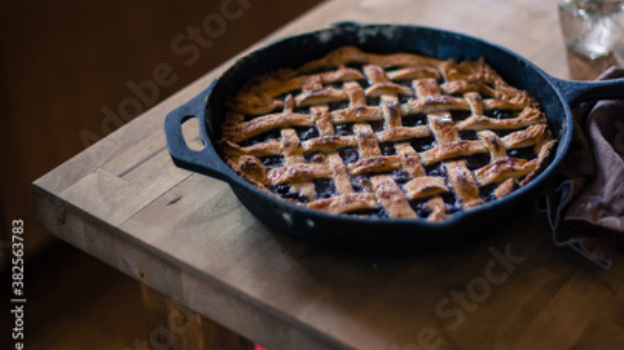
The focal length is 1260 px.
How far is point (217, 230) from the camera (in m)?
0.995
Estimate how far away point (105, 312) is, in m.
1.440
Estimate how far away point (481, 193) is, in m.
0.992
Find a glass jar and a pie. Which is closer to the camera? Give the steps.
Glass jar: pixel (592, 11), depth ~ 119.5 cm
Pie: pixel (386, 136), depth ~ 103.9 cm
Compare the depths: 103.9 < 119.5
Answer: pie
